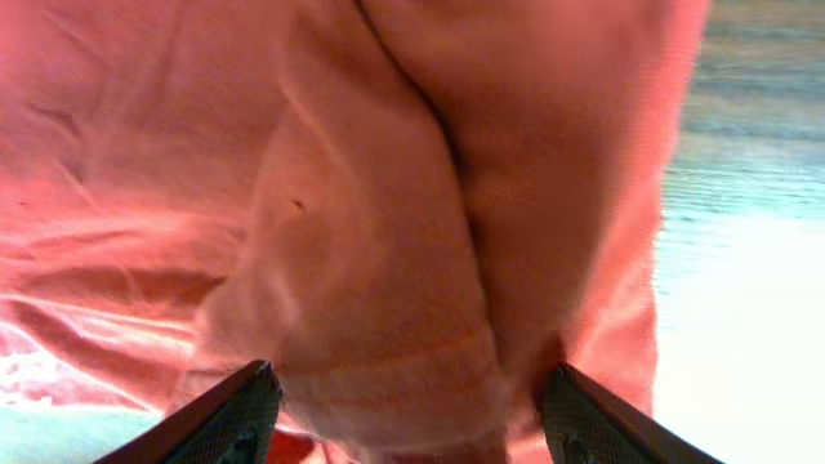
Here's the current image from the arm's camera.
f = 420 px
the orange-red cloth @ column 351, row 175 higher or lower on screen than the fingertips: higher
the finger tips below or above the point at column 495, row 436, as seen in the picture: above
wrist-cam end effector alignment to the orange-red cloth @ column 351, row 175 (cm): 1.4 to the left, 4.2 up
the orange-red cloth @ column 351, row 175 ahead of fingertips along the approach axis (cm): 2.4
